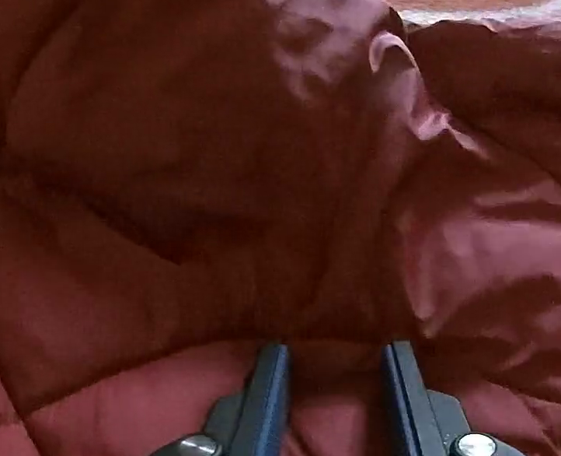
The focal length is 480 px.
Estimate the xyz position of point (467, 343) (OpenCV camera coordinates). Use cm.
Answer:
(4.9, 3.1, 11.8)

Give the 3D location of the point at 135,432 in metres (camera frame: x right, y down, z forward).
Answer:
(-0.034, 0.046, 0.099)

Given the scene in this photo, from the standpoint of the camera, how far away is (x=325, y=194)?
0.400 ft

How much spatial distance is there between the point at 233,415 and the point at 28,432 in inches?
2.22

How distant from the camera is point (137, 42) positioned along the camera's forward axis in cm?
11.5

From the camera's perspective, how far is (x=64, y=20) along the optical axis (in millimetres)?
118

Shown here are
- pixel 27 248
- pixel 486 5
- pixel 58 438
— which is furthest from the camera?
pixel 486 5

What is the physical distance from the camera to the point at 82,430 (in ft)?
0.33

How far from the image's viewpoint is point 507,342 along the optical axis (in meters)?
0.12

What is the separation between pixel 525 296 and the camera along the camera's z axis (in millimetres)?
120

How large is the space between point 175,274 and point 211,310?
0.01m

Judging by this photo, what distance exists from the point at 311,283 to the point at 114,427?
0.199 ft

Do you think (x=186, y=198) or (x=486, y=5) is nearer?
(x=186, y=198)

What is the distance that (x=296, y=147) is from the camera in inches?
4.71

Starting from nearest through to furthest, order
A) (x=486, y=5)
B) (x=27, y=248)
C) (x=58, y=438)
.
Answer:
(x=58, y=438) < (x=27, y=248) < (x=486, y=5)

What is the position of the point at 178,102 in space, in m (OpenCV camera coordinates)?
(-0.026, -0.032, 0.117)

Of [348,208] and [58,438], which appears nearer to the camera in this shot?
[58,438]

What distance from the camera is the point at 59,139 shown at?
0.12 m

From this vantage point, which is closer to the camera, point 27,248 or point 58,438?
point 58,438

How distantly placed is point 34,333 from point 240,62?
0.282 feet

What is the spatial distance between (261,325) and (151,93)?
0.07 metres

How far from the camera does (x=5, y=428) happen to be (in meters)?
0.10

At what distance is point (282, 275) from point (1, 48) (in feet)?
0.35
